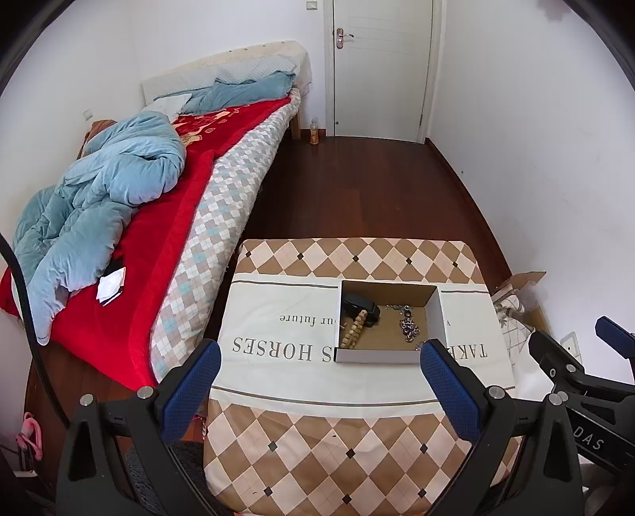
What's the straight distance from the spot at pixel 280,115 over to the checked cloth located at 318,437?
55.8 inches
What distance is the shallow cardboard box located at 435,314 from the camera at?
15.5 inches
Which is closer to the camera if you compare the checked cloth located at 318,437 and the shut white door located at 381,68?
The checked cloth
Is the spot at pixel 430,241 or the spot at pixel 280,115 the nearer one?
The spot at pixel 430,241
